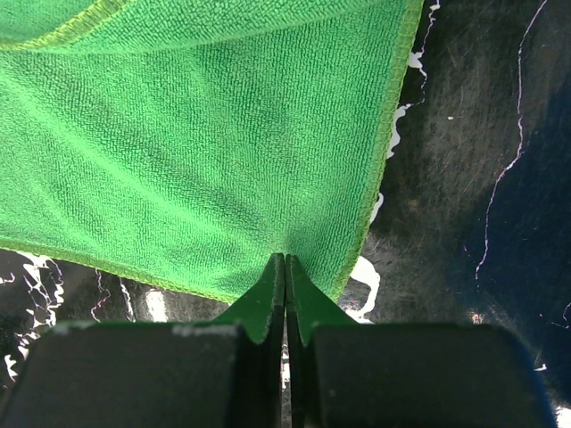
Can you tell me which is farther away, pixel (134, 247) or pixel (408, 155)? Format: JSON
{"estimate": "pixel (134, 247)"}
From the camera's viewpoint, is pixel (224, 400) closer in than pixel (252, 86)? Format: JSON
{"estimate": true}
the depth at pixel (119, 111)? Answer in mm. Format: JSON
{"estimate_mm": 140}
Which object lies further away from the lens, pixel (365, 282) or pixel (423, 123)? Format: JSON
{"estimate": "pixel (365, 282)"}
